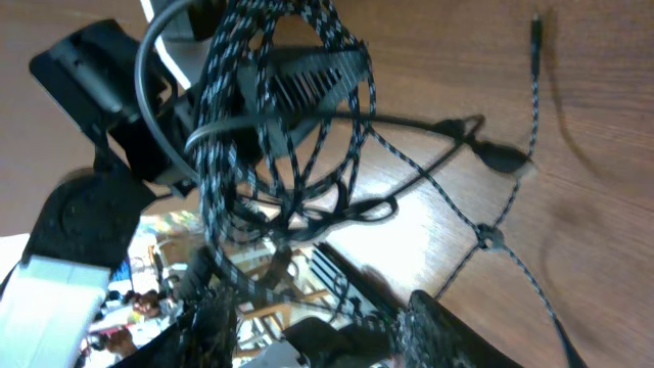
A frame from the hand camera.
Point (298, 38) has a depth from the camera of 24.0 in.
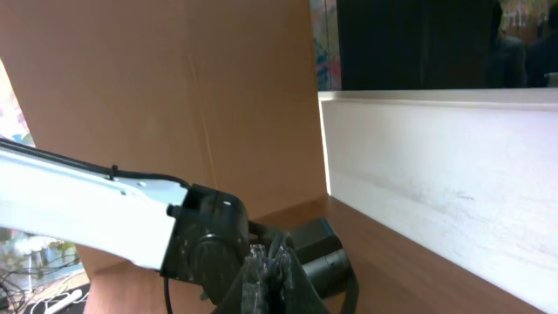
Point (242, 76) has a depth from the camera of 33.7 in.
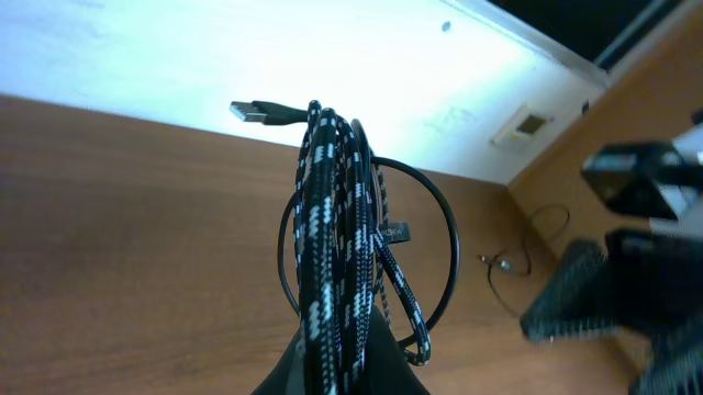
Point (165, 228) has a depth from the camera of 19.3 in.
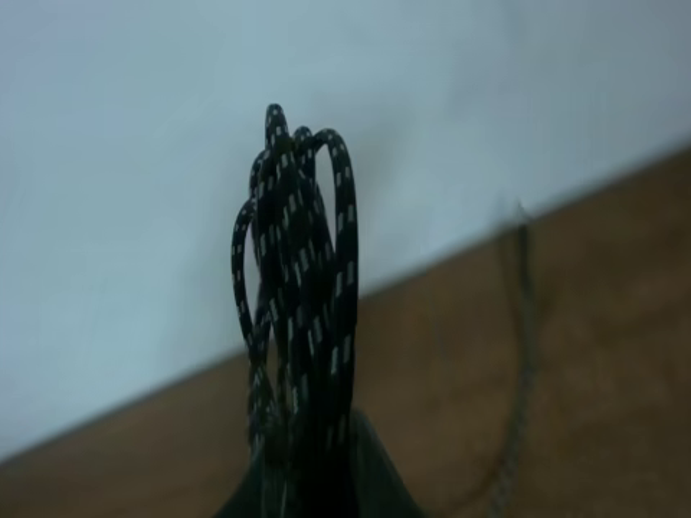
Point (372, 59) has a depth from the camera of 9.2 in.
